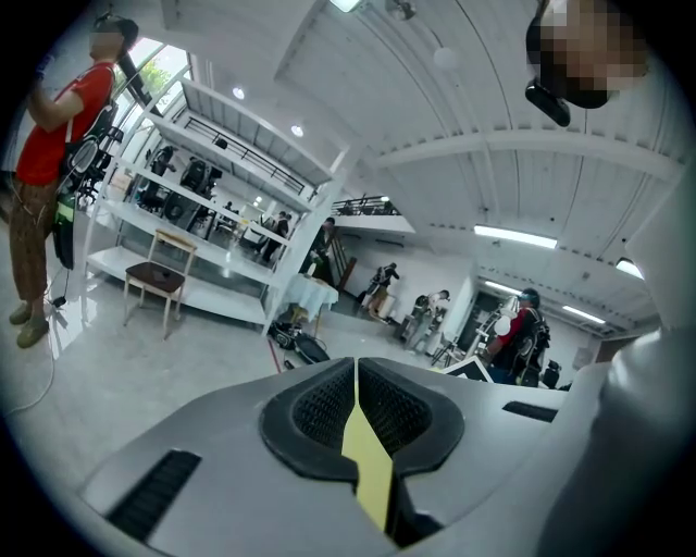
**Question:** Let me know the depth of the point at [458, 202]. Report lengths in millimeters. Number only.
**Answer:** 2381

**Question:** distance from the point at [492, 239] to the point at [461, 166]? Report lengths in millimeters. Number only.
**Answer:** 1827

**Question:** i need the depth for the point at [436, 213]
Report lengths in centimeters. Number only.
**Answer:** 303.6

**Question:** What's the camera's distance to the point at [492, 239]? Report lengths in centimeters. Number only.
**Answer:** 269.1

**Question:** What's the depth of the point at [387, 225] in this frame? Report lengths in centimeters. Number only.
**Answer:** 455.0

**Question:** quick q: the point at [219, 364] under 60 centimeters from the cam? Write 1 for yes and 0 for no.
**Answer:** 0

